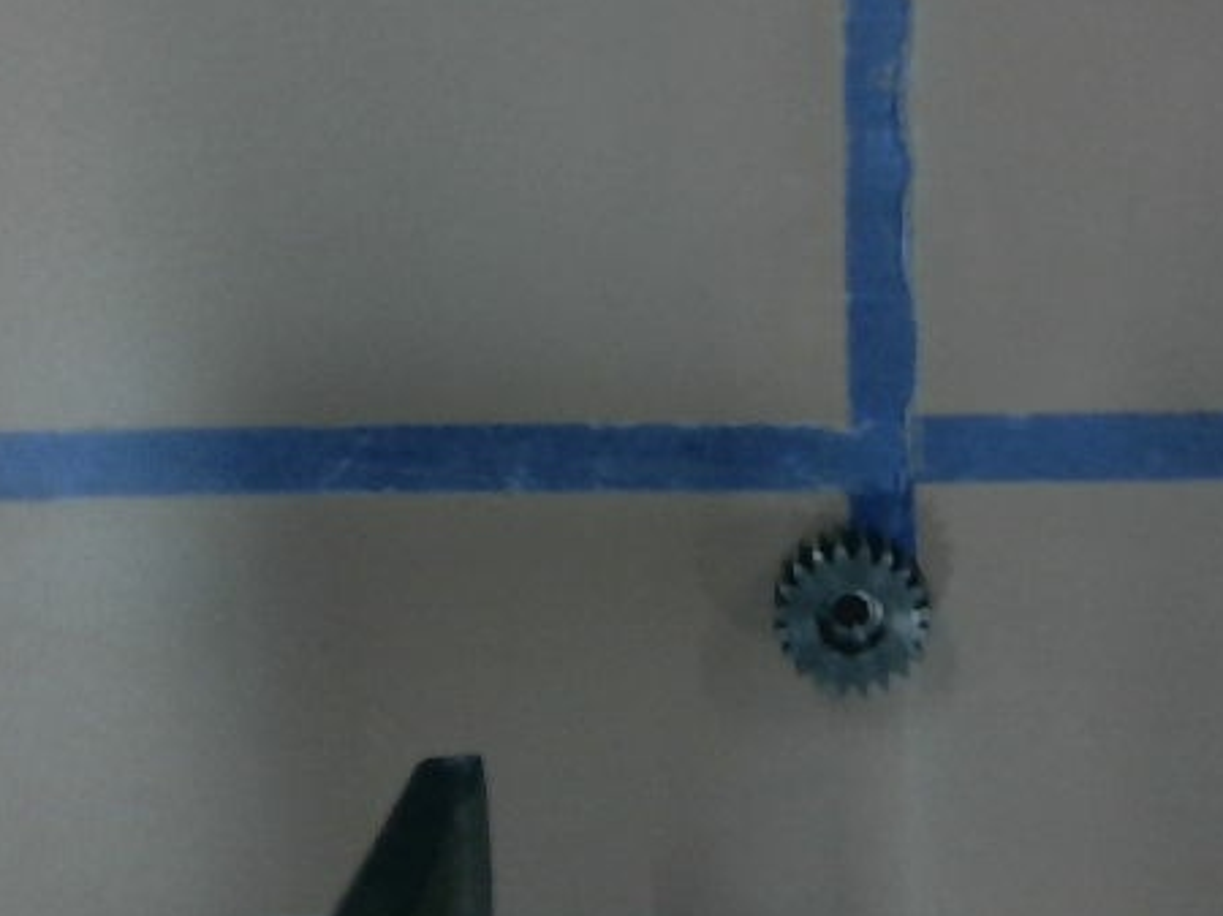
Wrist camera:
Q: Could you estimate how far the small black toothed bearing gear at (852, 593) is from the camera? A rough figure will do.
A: 18cm
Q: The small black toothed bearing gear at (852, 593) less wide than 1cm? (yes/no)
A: no
